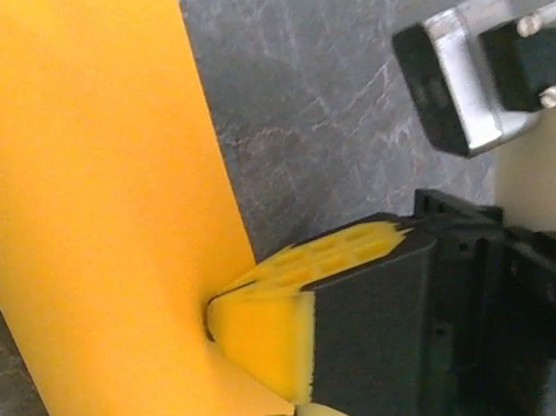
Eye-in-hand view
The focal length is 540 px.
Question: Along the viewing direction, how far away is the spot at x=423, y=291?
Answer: The depth of the spot at x=423, y=291 is 14.4 centimeters.

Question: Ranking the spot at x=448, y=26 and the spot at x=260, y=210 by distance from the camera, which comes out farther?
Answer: Comparing the spot at x=260, y=210 and the spot at x=448, y=26, the more distant object is the spot at x=260, y=210.

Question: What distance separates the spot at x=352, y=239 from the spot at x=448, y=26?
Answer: Between the spot at x=352, y=239 and the spot at x=448, y=26, the distance is 6.8 centimeters.

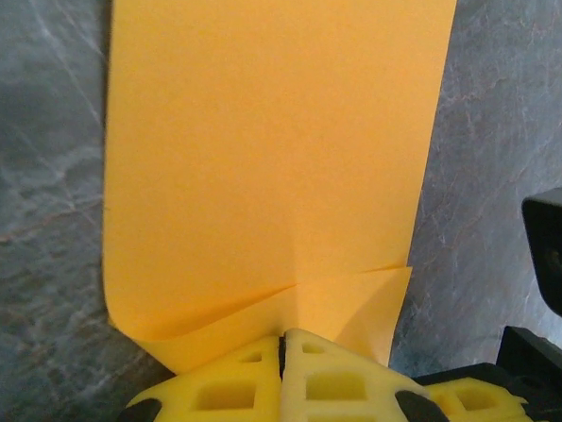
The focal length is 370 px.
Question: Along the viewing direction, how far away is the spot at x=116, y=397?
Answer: The depth of the spot at x=116, y=397 is 6.9 centimeters.

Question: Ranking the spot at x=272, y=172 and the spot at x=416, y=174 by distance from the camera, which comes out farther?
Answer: Comparing the spot at x=416, y=174 and the spot at x=272, y=172, the more distant object is the spot at x=416, y=174.

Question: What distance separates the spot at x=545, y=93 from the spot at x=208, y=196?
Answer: Between the spot at x=545, y=93 and the spot at x=208, y=196, the distance is 22.2 centimeters.

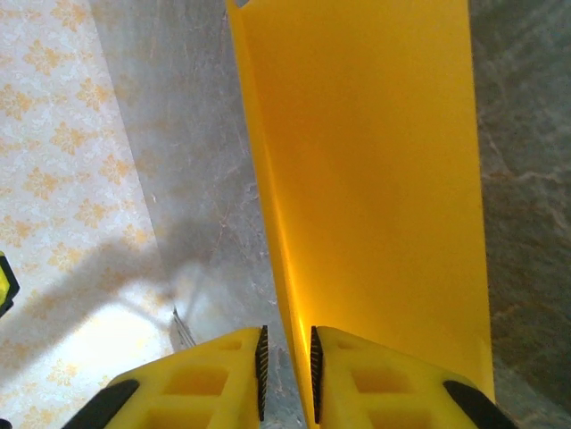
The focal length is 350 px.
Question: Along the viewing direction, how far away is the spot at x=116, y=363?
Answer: The depth of the spot at x=116, y=363 is 70.2 centimeters.

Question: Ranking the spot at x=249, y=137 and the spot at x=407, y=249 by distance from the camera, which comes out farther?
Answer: Comparing the spot at x=407, y=249 and the spot at x=249, y=137, the more distant object is the spot at x=249, y=137.

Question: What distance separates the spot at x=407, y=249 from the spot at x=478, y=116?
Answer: Between the spot at x=407, y=249 and the spot at x=478, y=116, the distance is 4.1 centimeters.

